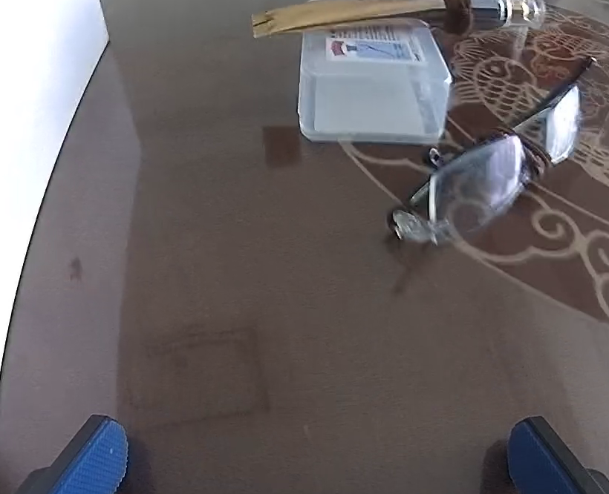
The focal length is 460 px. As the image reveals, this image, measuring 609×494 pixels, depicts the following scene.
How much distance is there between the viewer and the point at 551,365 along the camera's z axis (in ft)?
0.392

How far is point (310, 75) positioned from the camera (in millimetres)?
162

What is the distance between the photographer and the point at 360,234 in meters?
0.153

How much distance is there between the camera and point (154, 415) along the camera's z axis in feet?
0.375

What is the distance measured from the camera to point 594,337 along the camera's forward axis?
12.4 centimetres

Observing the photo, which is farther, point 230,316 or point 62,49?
point 62,49

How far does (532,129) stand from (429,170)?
0.046 metres

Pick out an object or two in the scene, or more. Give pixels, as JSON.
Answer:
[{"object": "clear box", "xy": [373, 91]}, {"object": "glasses", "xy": [496, 165]}]

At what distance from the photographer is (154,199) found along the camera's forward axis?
167 mm

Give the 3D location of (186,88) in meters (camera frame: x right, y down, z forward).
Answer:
(-0.060, -0.082, 0.219)

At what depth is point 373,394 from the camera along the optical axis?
4.61 inches

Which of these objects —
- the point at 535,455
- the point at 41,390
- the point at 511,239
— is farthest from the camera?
the point at 511,239

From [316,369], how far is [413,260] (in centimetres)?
4.9

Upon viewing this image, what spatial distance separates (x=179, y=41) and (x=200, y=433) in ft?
0.781

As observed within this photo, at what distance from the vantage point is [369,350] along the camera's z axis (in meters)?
0.126

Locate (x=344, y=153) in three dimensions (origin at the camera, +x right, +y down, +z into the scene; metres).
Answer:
(0.016, -0.037, 0.180)

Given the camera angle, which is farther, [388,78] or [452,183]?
[388,78]

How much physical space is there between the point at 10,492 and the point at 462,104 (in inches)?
9.34
